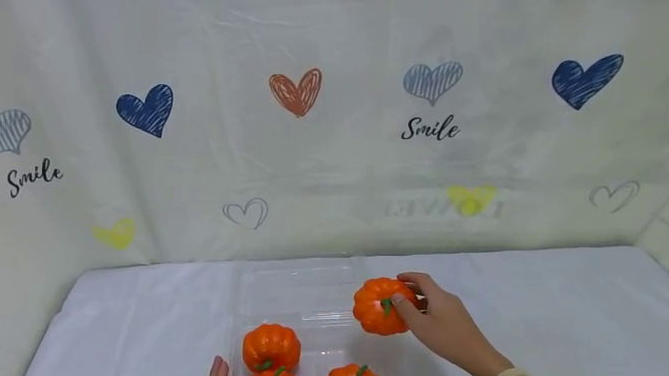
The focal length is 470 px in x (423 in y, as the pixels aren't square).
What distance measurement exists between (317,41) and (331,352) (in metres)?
0.481

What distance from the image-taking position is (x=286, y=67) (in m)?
0.658

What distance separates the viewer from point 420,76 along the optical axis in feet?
2.270

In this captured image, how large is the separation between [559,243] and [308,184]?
0.486 m

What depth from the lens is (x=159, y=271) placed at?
814 mm

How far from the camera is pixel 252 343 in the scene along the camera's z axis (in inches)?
23.98

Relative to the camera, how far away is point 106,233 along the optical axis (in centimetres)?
75.6

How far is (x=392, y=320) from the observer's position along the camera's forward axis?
577 millimetres

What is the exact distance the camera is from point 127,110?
25.49 inches

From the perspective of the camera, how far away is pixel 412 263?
84.0 centimetres

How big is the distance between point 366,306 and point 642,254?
554mm

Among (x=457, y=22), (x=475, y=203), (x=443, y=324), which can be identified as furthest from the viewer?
(x=475, y=203)

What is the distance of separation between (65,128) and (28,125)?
0.150ft

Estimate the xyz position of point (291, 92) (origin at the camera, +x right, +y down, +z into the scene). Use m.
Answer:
(-0.063, -0.152, 0.680)

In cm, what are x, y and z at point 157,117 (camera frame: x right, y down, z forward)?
(-25.5, -11.3, 66.5)

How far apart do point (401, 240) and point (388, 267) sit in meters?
0.094

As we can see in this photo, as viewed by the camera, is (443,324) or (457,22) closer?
(443,324)

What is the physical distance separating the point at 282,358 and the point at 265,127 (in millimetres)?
371

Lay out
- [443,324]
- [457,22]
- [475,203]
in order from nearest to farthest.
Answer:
[443,324] < [457,22] < [475,203]

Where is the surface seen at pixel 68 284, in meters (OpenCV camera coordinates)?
(-0.465, 0.187, 0.775)

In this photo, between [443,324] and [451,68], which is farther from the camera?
[451,68]

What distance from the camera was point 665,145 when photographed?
30.26 inches

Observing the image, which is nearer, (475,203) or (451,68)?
(451,68)
